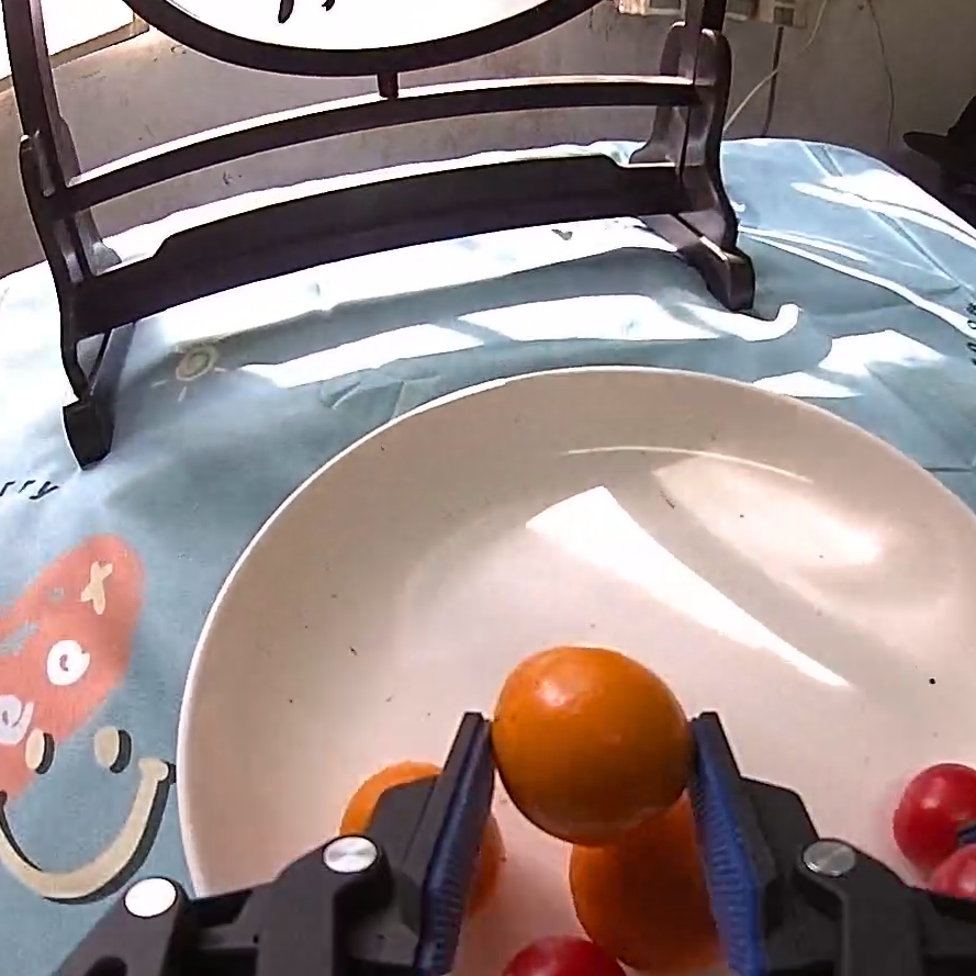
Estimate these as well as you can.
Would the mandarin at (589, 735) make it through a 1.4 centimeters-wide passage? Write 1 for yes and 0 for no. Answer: 0
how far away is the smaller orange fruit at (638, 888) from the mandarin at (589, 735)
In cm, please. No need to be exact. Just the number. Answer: 4
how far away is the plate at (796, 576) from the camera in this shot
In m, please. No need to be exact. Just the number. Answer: 0.22
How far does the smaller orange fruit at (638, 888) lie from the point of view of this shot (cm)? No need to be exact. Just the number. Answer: 12
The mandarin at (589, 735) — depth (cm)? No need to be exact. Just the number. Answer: 10
